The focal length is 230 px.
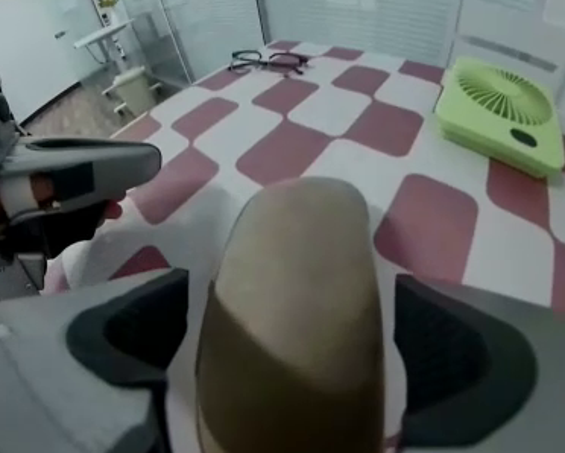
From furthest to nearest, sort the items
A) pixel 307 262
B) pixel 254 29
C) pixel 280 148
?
pixel 254 29
pixel 280 148
pixel 307 262

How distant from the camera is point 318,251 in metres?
0.100

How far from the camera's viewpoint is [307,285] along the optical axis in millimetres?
85

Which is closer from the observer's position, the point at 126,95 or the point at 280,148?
the point at 280,148

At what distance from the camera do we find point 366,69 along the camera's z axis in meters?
0.269

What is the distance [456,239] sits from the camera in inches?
5.48

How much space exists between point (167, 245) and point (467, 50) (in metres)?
0.809

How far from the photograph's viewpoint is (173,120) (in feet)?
0.869

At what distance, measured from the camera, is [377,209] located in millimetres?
162

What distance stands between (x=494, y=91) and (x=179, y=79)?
92.71 inches

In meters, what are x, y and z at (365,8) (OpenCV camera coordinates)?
(0.286, -0.713, 0.515)

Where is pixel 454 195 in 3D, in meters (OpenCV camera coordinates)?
(0.135, -0.018, 0.154)

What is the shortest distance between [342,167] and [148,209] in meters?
0.177

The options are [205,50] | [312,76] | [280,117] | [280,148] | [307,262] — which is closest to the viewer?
[307,262]

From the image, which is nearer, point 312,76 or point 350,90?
point 350,90

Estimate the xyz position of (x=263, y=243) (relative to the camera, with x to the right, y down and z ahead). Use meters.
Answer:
(-0.009, 0.009, 0.114)

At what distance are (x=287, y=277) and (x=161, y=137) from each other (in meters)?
0.255

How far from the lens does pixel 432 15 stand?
0.415 meters

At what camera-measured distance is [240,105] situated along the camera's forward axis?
25.9cm

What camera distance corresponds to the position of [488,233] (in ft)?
0.443

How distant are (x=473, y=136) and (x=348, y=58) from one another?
0.248m

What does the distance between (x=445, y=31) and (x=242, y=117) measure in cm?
67.5

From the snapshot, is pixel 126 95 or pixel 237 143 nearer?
pixel 237 143
